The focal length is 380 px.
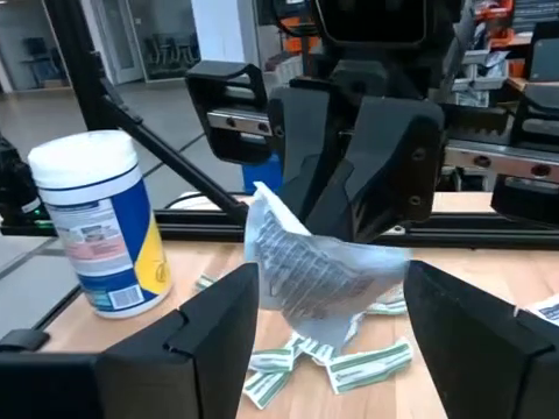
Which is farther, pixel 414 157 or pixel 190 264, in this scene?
pixel 190 264

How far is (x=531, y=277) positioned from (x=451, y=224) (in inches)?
5.20

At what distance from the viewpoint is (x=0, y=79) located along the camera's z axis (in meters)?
5.49

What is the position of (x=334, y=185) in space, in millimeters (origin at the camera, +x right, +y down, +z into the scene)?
(20, -9, 136)

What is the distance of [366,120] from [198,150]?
3779mm

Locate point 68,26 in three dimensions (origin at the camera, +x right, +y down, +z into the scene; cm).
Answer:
(-27.5, -23.9, 49.9)

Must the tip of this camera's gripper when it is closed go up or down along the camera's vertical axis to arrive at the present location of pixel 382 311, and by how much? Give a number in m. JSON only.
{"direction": "down", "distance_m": 0.097}

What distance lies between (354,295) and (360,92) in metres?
0.10

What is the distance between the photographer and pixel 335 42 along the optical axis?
0.567ft

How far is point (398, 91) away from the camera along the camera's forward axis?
0.16m

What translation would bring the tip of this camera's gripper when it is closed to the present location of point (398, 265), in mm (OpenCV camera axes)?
(20, -3, -1)

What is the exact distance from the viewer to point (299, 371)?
0.37 m

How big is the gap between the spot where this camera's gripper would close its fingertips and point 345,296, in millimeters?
11

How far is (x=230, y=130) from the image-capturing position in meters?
0.21

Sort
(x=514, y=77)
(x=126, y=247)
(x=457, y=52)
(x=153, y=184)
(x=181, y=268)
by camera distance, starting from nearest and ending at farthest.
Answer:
(x=457, y=52), (x=126, y=247), (x=181, y=268), (x=514, y=77), (x=153, y=184)

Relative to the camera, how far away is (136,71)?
6.03 m

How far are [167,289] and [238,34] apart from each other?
574.5cm

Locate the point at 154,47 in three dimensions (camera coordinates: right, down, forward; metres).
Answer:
(-1.944, -2.529, 5.945)

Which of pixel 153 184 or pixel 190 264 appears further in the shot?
pixel 153 184

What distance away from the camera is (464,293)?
8.0 cm

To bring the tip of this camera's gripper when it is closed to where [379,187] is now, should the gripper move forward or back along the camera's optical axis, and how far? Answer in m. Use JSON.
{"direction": "forward", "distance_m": 0.045}

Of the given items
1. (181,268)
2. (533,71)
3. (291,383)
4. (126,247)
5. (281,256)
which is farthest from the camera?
(533,71)

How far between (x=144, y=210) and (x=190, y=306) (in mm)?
405

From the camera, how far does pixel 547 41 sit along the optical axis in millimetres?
1702

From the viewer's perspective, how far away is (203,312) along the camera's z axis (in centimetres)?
7.3

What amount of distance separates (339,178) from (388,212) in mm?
36

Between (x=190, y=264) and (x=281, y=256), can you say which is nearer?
(x=281, y=256)
